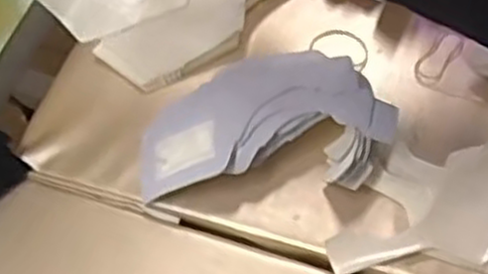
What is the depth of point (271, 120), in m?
0.564
